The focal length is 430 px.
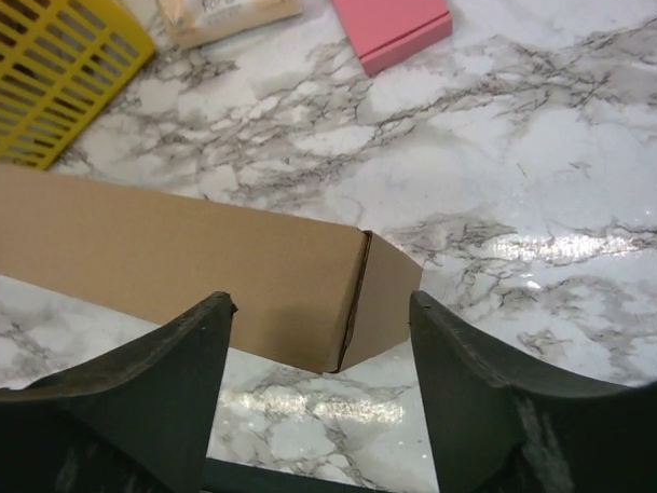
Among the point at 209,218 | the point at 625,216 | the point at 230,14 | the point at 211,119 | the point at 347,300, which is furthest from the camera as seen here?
the point at 211,119

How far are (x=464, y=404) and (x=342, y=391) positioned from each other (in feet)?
0.926

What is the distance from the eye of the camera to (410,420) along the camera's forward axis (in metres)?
0.331

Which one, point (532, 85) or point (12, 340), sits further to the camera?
point (12, 340)

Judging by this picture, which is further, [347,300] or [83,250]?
[83,250]

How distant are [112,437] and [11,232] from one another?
219 mm

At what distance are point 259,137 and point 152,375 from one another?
13.80 inches

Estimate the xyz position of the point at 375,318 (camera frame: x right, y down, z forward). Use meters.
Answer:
(0.023, 0.035, 0.204)

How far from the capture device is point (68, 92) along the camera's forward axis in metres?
0.429

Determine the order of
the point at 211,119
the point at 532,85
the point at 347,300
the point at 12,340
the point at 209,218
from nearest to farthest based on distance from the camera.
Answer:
the point at 347,300 < the point at 209,218 < the point at 532,85 < the point at 211,119 < the point at 12,340

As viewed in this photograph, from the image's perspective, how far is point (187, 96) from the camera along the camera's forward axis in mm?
444

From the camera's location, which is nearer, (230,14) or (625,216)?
(625,216)

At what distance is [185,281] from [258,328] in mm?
42

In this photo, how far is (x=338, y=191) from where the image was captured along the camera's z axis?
0.375m

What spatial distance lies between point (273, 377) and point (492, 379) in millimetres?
325

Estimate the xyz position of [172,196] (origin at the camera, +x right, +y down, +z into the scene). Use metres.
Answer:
(-0.076, -0.024, 0.205)

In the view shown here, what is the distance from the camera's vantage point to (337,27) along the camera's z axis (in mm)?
396

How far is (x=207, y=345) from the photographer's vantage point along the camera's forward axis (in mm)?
120

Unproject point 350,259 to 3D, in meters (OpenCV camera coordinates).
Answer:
(0.008, 0.005, 0.166)

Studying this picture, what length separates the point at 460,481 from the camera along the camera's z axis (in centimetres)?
8.8

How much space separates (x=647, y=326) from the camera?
0.941ft

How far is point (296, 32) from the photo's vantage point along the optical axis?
410 millimetres

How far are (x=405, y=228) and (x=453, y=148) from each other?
0.252 ft
